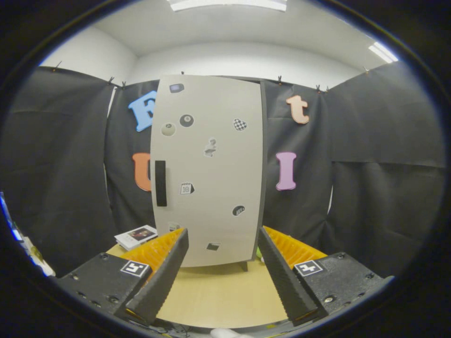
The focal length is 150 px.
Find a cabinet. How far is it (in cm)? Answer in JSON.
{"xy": [208, 169], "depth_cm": 41.4}
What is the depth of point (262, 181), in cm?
45.6
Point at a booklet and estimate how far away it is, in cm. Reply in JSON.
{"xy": [136, 236], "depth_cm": 72.0}
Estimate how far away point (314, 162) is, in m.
1.019
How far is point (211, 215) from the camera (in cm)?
43.3
